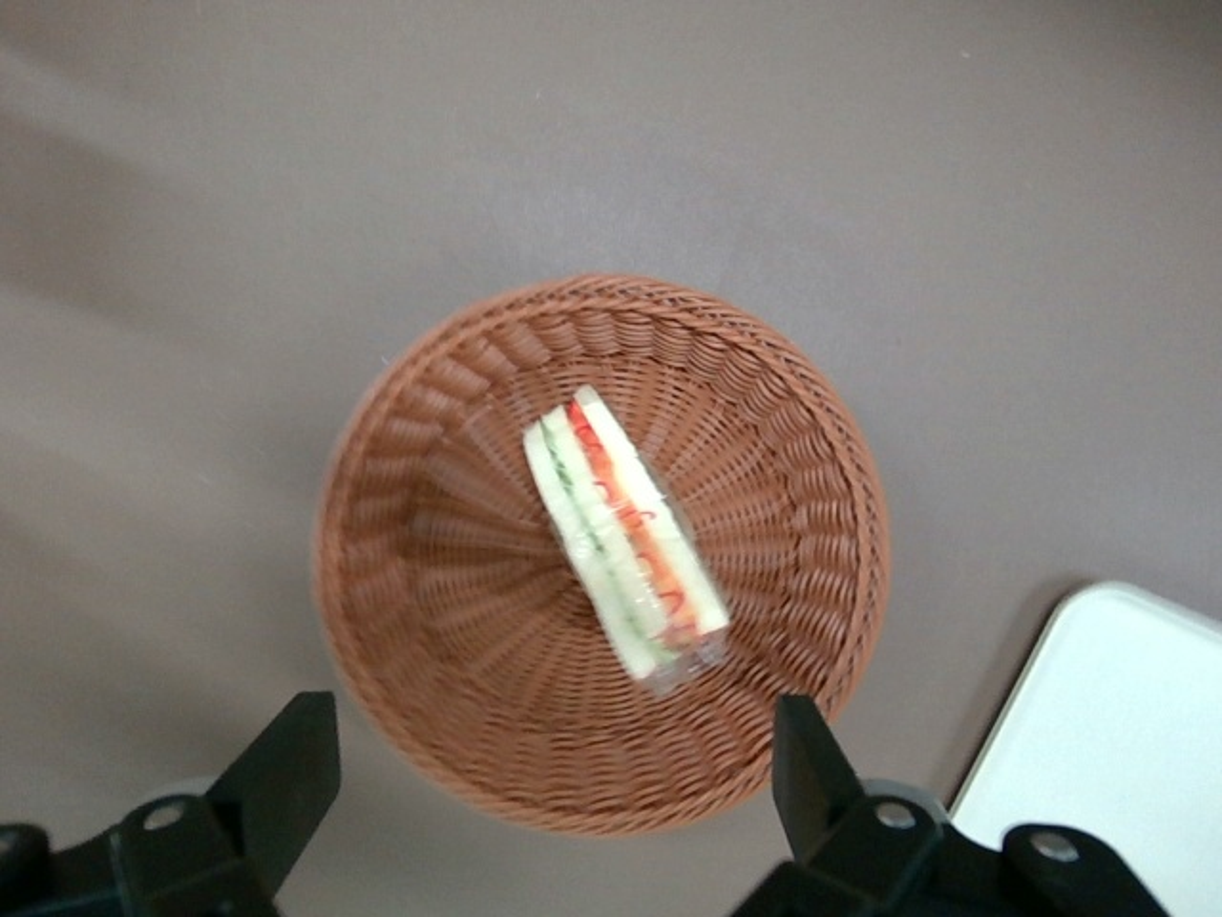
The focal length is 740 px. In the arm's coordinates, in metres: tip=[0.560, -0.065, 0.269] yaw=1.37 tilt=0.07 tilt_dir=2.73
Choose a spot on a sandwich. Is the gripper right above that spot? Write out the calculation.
Sandwich: at (625, 532)
Spot straight below the gripper: (581, 550)
Offset right in the image: about 0.020 m
Offset up in the image: about 0.008 m
Image right, in the arm's axes = (cos(yaw), sin(yaw)) = (cos(1.37), sin(1.37)) = (0.199, 0.980)
Image up, in the arm's axes = (-sin(yaw), cos(yaw)) = (-0.980, 0.199)
Move = offset right * image right + offset up * image up = 0.020 * (0.199, 0.980) + 0.008 * (-0.980, 0.199) = (-0.004, 0.021) m
New position = tip + move = (0.560, -0.065) + (-0.004, 0.021) = (0.556, -0.044) m
Length of the move = sqrt((-0.004)^2 + 0.021^2) = 0.021 m
Lined up (within 0.02 m)? 0.021 >= 0.02, so no
